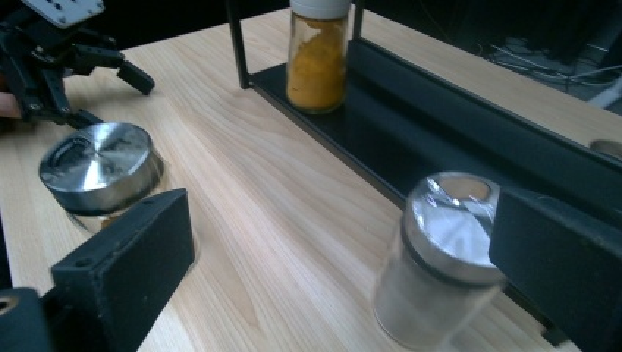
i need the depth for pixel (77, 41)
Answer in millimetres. 316
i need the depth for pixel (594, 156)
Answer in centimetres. 31.2
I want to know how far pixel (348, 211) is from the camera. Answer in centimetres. 26.7
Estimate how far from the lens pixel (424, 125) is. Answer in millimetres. 350
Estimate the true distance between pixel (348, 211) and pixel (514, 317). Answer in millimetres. 134
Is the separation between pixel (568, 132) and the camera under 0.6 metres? Yes
